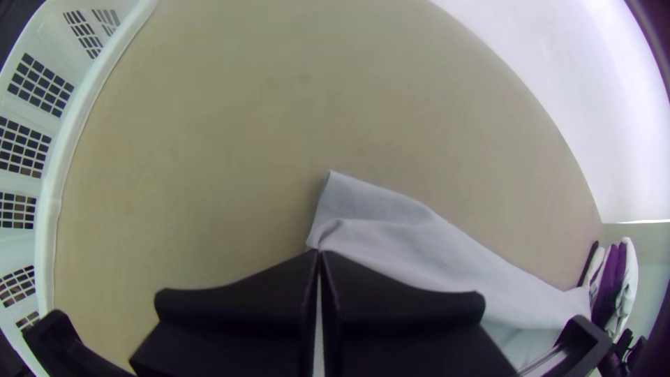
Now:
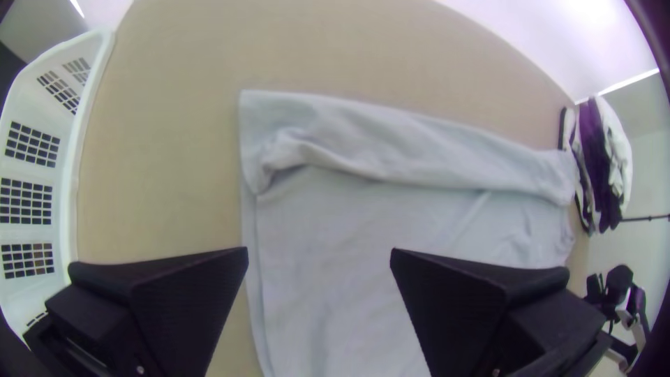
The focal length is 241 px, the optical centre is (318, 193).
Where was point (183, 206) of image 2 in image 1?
hidden
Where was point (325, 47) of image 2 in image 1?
[445, 148]
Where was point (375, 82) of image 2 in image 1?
[478, 216]
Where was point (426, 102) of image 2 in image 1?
[508, 247]
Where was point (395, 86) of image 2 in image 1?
[492, 224]
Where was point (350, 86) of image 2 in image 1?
[454, 218]
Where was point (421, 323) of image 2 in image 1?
on the gripper
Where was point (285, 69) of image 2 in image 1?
[392, 169]
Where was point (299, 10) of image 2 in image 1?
[426, 72]
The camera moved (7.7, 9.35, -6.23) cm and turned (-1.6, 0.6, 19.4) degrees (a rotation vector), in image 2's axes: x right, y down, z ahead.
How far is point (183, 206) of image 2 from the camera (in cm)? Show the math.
In image 1: hidden, so can't triangulate
Depth ≈ 20.2 cm
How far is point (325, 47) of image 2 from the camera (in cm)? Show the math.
In image 1: (445, 148)
Lens distortion: too large to triangulate
Depth ≈ 24.2 cm
